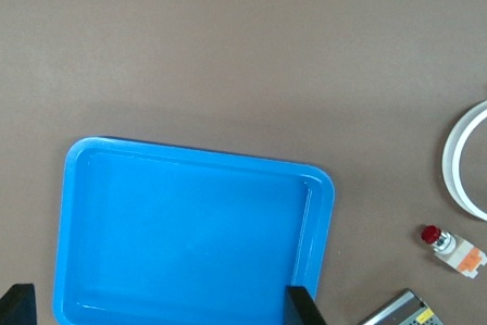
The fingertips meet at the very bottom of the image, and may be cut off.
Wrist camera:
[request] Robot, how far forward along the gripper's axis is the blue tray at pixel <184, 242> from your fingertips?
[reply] About 38.6 centimeters.
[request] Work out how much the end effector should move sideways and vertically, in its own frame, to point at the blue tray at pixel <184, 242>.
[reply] 0.7 centimeters right; 9.4 centimeters down.
